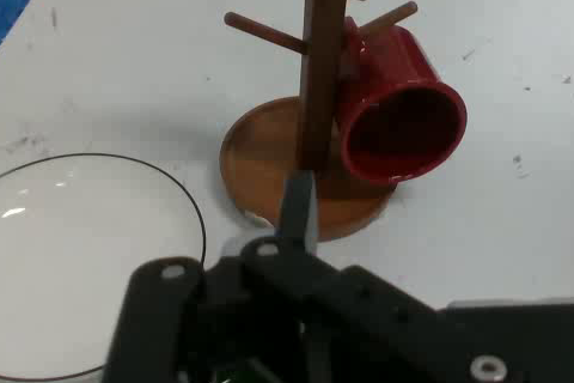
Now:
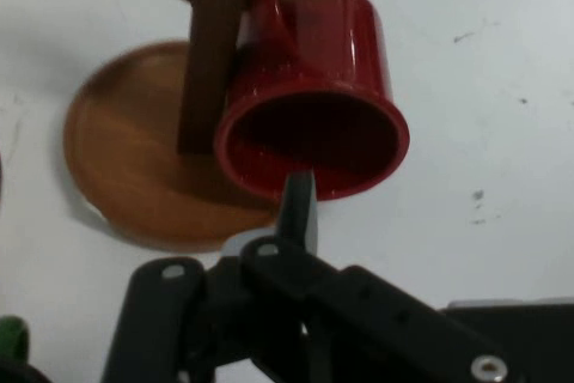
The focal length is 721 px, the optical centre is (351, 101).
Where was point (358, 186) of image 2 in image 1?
[436, 158]
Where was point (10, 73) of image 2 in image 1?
[163, 149]
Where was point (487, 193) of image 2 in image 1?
[522, 156]
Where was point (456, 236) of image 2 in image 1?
[509, 188]
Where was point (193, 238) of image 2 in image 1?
[328, 226]
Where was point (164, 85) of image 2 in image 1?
[274, 131]
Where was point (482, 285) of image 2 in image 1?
[538, 216]
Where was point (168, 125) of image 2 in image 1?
[286, 156]
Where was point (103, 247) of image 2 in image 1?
hidden
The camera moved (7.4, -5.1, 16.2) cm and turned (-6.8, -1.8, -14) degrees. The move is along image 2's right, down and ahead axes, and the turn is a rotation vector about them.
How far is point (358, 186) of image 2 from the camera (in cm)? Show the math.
Match in image 1: (436, 158)
Lens distortion: small
Corrected for the turn = (436, 158) rotated by (6.8, 1.8, 14) degrees = (453, 95)
Shift in x = 453 - 358 = 95 px
Pixels from centre = 453 - 351 = 102 px
Depth = (focal length * move right - pixels from centre * move ahead) / shift = (721 * 7.4 - 102 * 16.2) / 95 = (5335.4 - 1652.4) / 95 = 3683 / 95 = 38.8 cm
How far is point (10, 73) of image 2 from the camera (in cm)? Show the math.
Match in image 1: (163, 149)
Lens distortion: small
Corrected for the turn = (163, 149) rotated by (6.8, 1.8, 14) degrees = (191, 20)
Shift in x = 191 - 10 = 181 px
Pixels from centre = 191 - 351 = -160 px
Depth = (focal length * move right - pixels from centre * move ahead) / shift = (721 * 7.4 - (-160) * 16.2) / 181 = (5335.4 - (-2592)) / 181 = 7927.4 / 181 = 43.8 cm
